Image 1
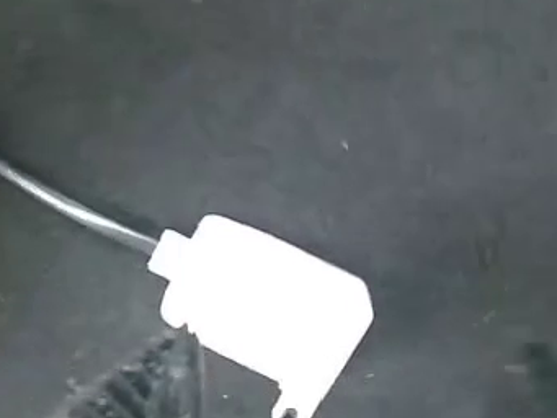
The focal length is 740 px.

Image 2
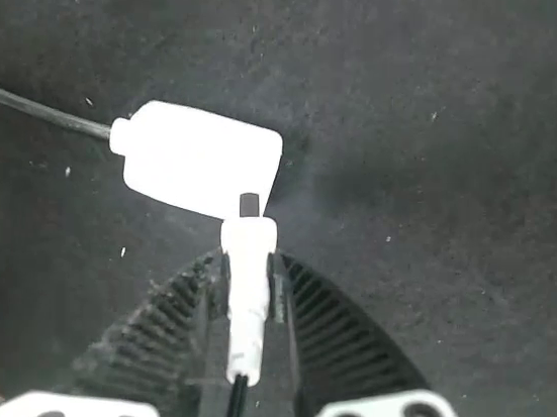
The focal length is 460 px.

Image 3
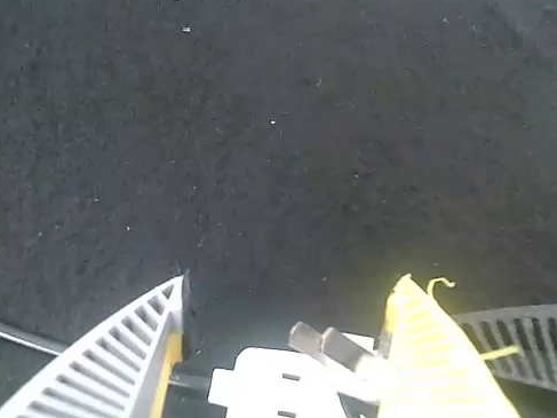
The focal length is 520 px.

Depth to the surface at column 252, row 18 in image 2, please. 14.2 cm
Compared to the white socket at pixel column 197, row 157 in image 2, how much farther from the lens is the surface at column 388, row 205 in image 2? 2.4 cm
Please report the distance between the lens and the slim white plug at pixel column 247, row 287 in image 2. 12.5 cm
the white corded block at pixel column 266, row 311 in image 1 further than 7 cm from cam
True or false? True
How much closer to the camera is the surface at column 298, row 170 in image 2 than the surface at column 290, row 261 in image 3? 5.0 cm
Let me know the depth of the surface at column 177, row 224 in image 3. 21.5 cm
